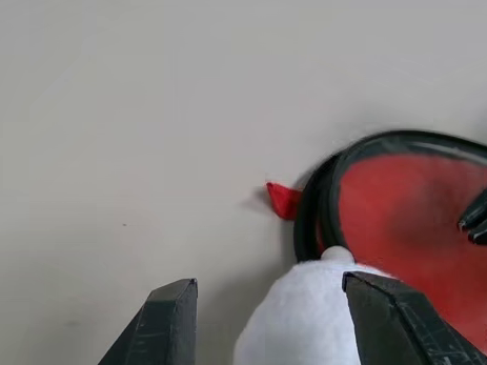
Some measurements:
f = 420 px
Is the breadth of the red fabric located at x=284, y=198 smaller than 3 centimetres? Return a boolean. Answer: true
